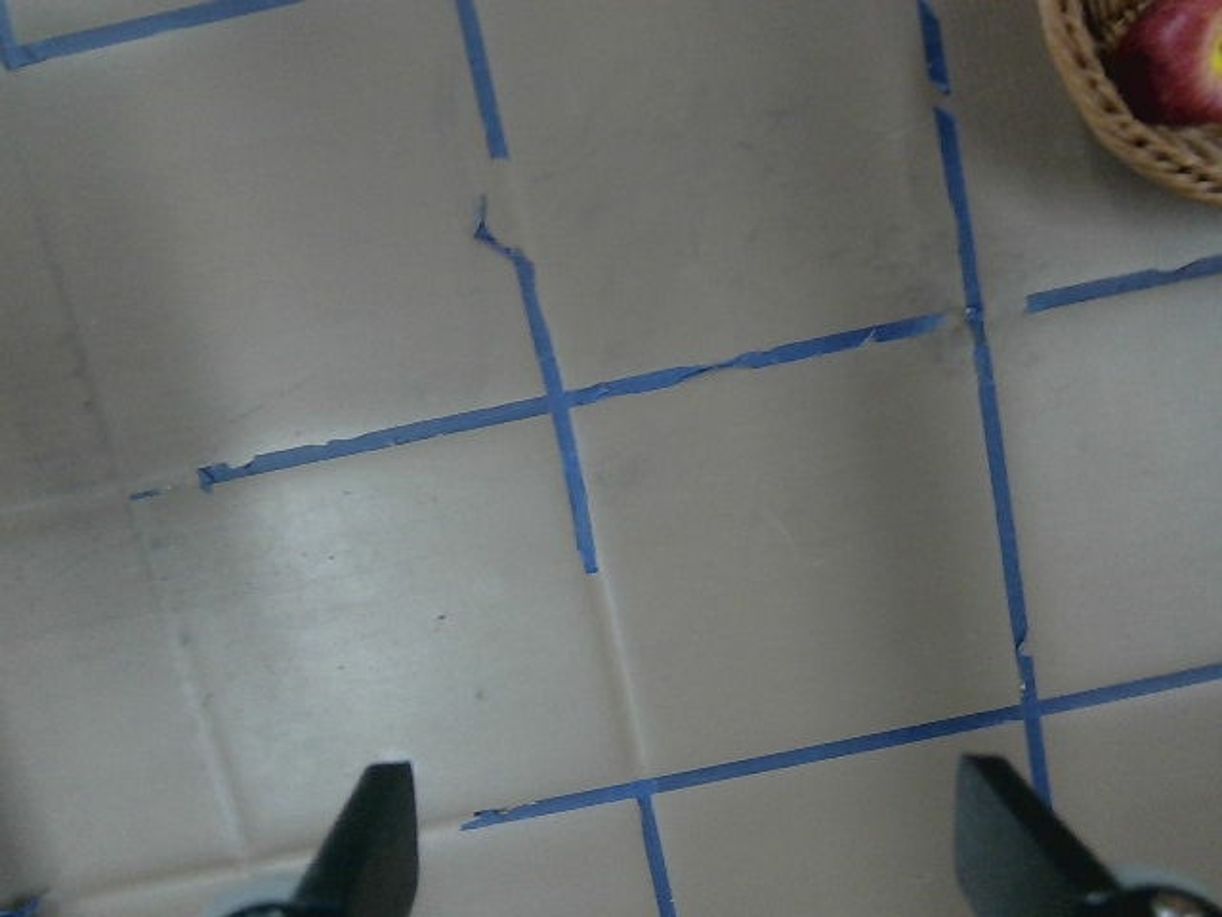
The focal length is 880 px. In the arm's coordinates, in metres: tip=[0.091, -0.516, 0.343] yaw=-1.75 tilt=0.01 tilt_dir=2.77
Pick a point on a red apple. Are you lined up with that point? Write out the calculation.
Red apple: pixel (1165, 67)
Going straight down, the gripper lands at: (640, 496)
Error right in the picture ≈ 0.249 m
Error up in the picture ≈ 0.210 m
Picture right, in the arm's axes = (cos(yaw), sin(yaw)) = (cos(-1.75), sin(-1.75)) = (-0.178, -0.984)
Picture up, in the arm's axes = (-sin(yaw), cos(yaw)) = (0.984, -0.178)
Move = error right × picture right + error up × picture up = 0.249 × (-0.178, -0.984) + 0.210 × (0.984, -0.178) = (0.162, -0.282) m
Goal = tip + move = (0.091, -0.516) + (0.162, -0.282) = (0.253, -0.798) m
Length of the move = √(0.162² + (-0.282)²) = 0.325 m
Lined up (within 0.02 m)? 0.325 ≥ 0.02, so no
